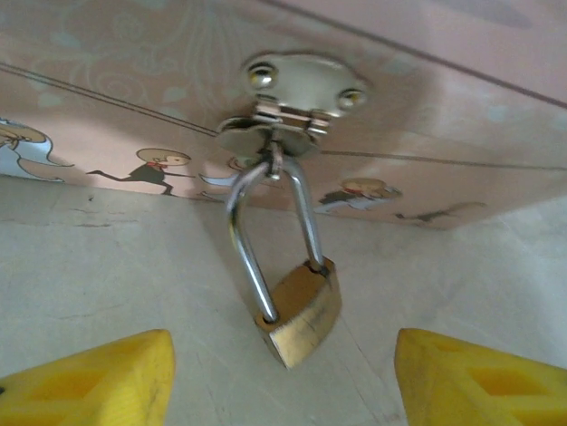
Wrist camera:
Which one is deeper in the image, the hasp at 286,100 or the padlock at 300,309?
In this photo, of the padlock at 300,309 and the hasp at 286,100, the more distant one is the padlock.
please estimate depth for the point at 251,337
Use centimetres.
The range from the camera to the point at 251,337 is 11.9 centimetres.
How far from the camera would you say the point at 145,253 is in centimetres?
Looking through the camera, the point at 145,253 is about 11.3 centimetres away.
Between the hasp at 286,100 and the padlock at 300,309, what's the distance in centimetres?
The distance of the hasp at 286,100 from the padlock at 300,309 is about 6.1 centimetres.
